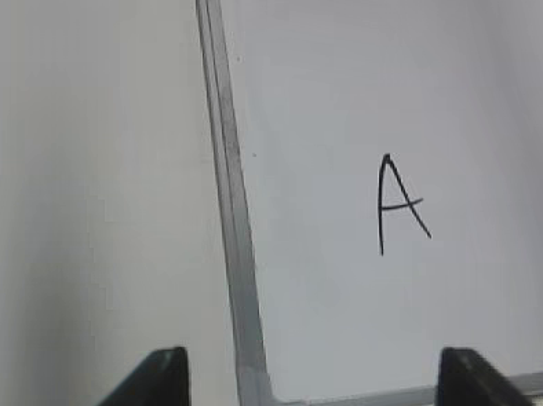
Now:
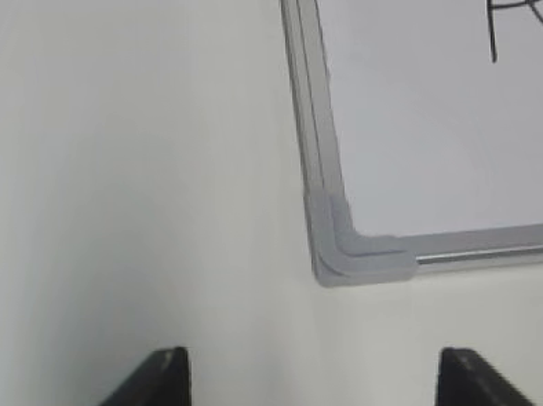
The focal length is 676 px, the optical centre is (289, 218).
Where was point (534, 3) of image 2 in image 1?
[413, 205]
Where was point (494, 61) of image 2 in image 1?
[381, 253]
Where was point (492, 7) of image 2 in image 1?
[382, 208]
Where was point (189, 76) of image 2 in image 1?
[147, 266]
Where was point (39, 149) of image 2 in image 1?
[27, 332]
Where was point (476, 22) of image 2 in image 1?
[368, 221]
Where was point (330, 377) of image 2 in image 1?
out of view
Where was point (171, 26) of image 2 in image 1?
[132, 222]
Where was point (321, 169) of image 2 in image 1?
[249, 348]
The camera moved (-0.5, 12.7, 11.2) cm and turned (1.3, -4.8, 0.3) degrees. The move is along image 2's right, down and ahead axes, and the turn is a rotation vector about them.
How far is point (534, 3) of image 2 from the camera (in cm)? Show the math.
In image 1: (413, 205)
Lens distortion: small
Without the rotation = (413, 205) rotated by (-1.3, 4.8, -0.3) degrees = (473, 219)
Disparity in y = 219 - 3 = 216 px
Pixels from centre = 219 - 218 = 1 px
Depth = (focal length × move down - pixels from centre × move ahead) / disparity = (676 × 12.7 - 1 × 11.2) / 216 = (8585.2 - 11.2) / 216 = 8574 / 216 = 39.7 cm
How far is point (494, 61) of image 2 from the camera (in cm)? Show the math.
In image 1: (381, 253)
Lens distortion: small
Without the rotation = (381, 253) rotated by (-1.3, 4.8, -0.3) degrees = (440, 268)
Disparity in y = 268 - 61 = 207 px
Pixels from centre = 268 - 218 = 50 px
Depth = (focal length × move down - pixels from centre × move ahead) / disparity = (676 × 12.7 - 50 × 11.2) / 207 = (8585.2 - 560) / 207 = 8025.2 / 207 = 38.8 cm
